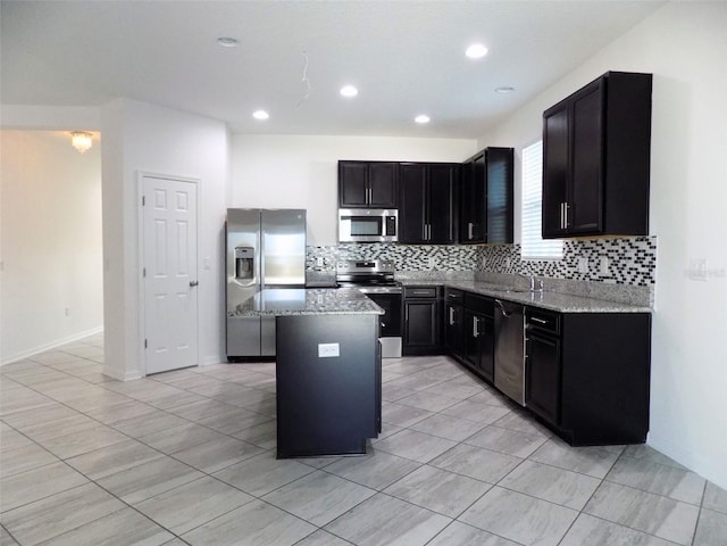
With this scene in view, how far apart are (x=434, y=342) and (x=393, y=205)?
1.84m

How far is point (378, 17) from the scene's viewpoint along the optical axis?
9.76ft

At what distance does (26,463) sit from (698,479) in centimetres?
401

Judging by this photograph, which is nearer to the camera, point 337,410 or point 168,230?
point 337,410

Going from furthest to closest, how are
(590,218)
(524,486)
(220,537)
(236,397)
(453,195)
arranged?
1. (453,195)
2. (236,397)
3. (590,218)
4. (524,486)
5. (220,537)

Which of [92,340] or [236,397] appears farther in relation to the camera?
[92,340]

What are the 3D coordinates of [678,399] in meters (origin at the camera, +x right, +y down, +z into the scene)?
(1.94, 0.78, 2.73)

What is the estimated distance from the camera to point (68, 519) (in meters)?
2.18

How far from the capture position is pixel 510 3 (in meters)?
2.78

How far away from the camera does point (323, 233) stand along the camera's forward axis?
602 cm

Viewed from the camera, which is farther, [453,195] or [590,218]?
[453,195]

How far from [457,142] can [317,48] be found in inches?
130

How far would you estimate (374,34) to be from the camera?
10.5 feet

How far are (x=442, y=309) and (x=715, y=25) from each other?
3676 millimetres

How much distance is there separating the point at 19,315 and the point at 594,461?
254 inches

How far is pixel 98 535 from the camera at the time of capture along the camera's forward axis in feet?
6.71

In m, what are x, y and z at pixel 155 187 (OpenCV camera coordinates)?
(-2.25, -0.92, 4.78)

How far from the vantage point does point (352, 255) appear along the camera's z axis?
6.04m

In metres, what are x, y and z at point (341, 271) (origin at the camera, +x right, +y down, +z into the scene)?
(-0.30, -0.02, 5.97)

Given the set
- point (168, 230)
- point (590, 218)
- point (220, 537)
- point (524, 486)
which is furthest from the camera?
point (168, 230)

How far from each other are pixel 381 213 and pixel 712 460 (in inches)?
163

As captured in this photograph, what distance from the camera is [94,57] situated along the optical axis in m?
3.63

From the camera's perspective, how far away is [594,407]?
9.64 feet
